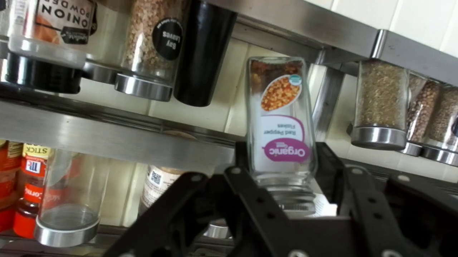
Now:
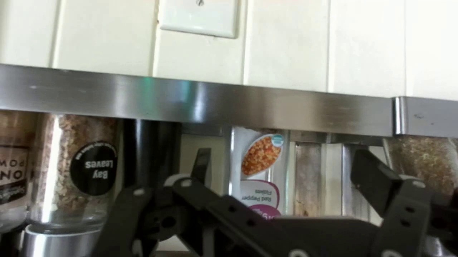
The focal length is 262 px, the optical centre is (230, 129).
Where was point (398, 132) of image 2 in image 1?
[373, 56]
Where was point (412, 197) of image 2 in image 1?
on the gripper
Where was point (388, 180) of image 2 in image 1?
on the gripper
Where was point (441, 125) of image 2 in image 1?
[403, 58]
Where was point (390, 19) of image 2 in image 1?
out of view
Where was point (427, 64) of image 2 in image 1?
[410, 16]
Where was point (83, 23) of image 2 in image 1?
out of view
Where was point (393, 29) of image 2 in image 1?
out of view
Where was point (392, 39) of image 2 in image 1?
out of view
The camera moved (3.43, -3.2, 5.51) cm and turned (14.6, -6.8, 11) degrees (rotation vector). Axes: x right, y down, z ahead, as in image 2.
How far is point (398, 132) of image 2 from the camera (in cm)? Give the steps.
Same point in image 1: (373, 56)
Lens distortion: small
With the camera's turn undone = (373, 56) rotated by (-14.6, 6.8, -11) degrees = (396, 93)
Parallax in y = 93 - 132 = -39 px
Pixels from centre = 93 - 129 = -36 px
Depth = (focal length * move down - pixels from centre * move ahead) / parallax = (262 * (-3.2) - (-36) * 5.51) / (-39) = (-838.4 - (-198.36)) / (-39) = -640.04 / (-39) = 16.4 cm
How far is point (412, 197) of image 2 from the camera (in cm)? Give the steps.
Same point in image 1: it moves with the camera, so can't triangulate
Depth ~ 10.1 cm
